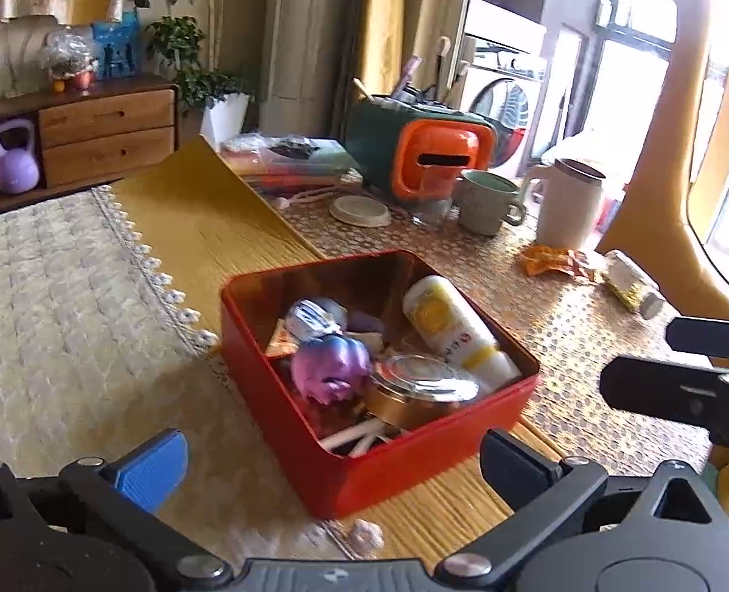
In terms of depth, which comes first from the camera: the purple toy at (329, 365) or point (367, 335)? I'd say the purple toy at (329, 365).
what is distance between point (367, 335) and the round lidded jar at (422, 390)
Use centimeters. Close to 8.7 centimeters.
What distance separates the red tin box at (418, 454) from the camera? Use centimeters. Depth: 24.9 centimeters.
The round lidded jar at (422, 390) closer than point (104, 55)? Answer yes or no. yes
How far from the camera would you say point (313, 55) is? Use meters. Depth: 1.576 meters.
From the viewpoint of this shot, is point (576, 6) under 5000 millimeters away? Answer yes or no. yes
